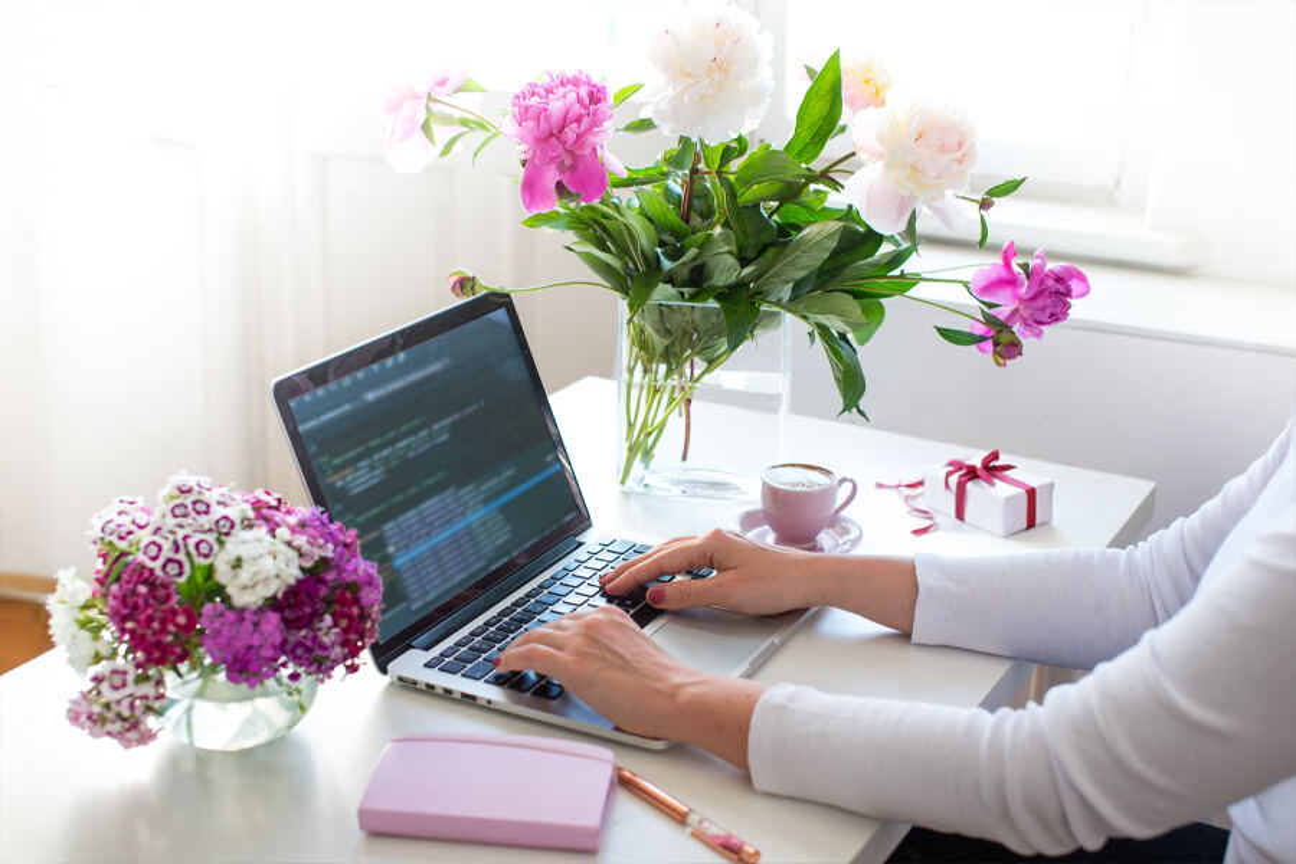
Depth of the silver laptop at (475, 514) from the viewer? roughly 153 cm
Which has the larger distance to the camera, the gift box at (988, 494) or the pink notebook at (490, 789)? the gift box
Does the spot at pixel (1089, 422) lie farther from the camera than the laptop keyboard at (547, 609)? yes
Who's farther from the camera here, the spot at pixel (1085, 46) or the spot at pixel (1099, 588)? the spot at pixel (1085, 46)
